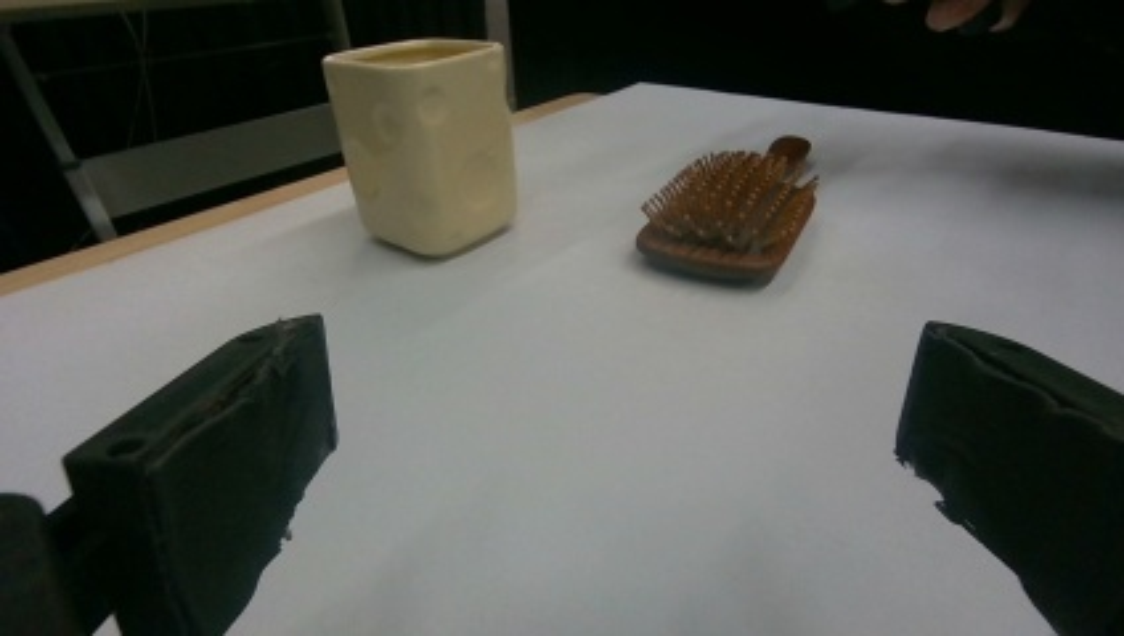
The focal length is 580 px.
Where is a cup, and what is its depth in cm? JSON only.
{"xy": [414, 88], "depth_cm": 28.7}
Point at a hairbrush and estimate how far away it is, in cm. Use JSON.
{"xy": [727, 213], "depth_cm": 31.5}
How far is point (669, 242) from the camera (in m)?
0.313
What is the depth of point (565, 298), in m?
0.305
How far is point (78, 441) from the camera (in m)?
0.224
